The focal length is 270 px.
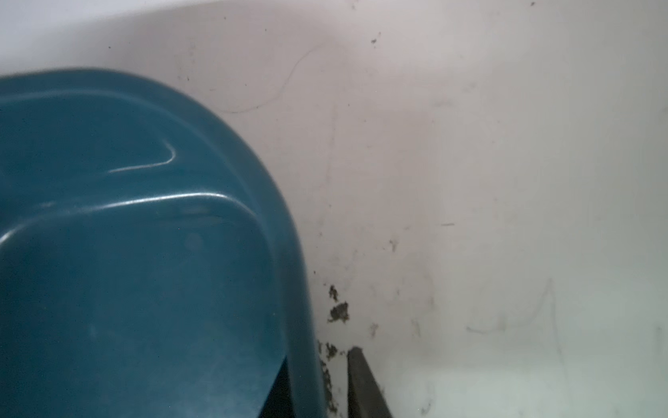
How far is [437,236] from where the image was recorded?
11.1 centimetres

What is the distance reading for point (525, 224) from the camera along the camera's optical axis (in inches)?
4.31

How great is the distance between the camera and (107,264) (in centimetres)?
11.0

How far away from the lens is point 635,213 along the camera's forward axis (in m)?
0.11

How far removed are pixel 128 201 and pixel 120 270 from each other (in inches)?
1.10

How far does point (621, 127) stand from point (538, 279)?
0.07 meters

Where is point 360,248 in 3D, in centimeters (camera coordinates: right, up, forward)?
(1.0, -1.5, 11.0)

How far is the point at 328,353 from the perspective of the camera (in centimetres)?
11.0

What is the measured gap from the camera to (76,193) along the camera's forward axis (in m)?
0.10

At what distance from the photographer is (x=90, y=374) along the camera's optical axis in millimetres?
108

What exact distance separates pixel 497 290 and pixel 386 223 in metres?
0.05

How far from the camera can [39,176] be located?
0.319 feet

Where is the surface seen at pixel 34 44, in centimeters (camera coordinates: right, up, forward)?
(-15.2, 7.7, 12.9)

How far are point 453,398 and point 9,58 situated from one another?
0.26 meters

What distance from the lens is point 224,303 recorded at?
0.350 feet

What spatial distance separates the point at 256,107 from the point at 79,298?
107mm

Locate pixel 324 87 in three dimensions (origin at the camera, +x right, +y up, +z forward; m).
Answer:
(-0.004, 0.049, 0.117)

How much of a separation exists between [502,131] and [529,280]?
0.06 m
